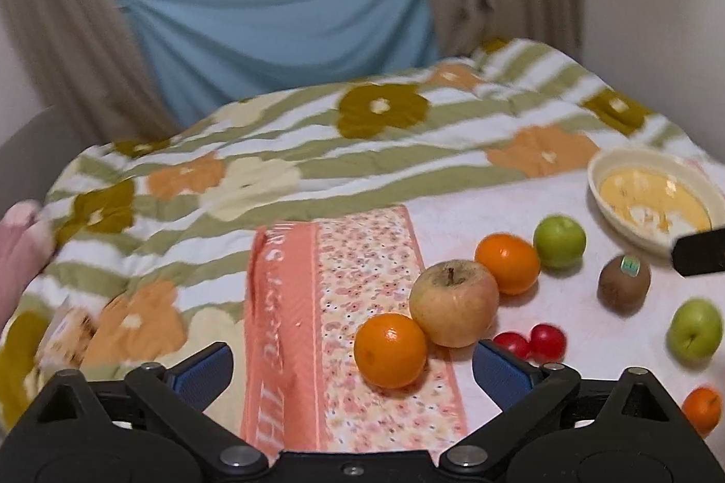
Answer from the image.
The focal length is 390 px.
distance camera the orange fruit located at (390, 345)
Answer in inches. Looks like 10.9 in.
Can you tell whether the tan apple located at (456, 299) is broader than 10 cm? No.
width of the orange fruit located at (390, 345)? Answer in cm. Probably around 5.6 cm.
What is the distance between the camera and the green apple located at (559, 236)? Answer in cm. 31.6 cm or so.
